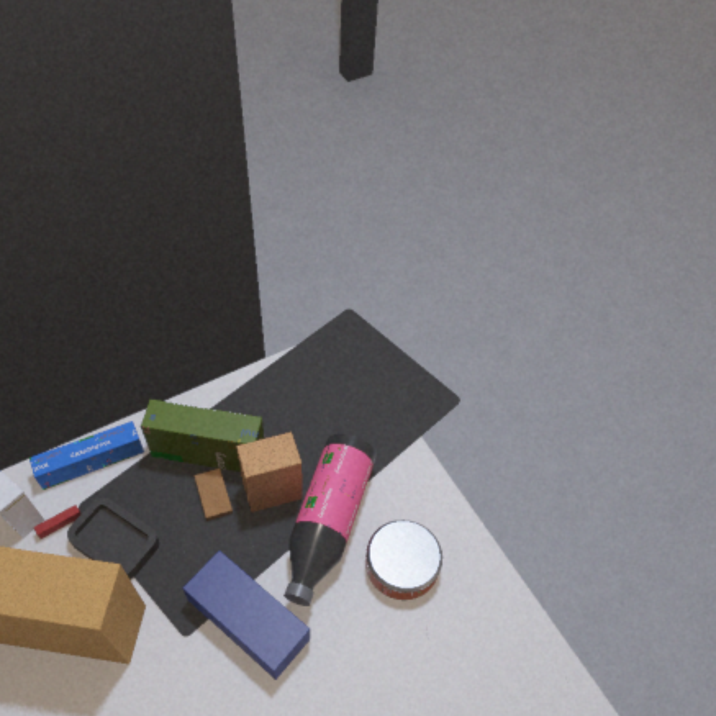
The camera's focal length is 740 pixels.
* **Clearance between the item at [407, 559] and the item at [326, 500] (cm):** 2.3
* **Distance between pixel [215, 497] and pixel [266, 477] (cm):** 9.5
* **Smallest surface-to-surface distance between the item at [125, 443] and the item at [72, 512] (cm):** 4.3
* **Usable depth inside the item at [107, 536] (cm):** 1.1
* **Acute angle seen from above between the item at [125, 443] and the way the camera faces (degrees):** 60
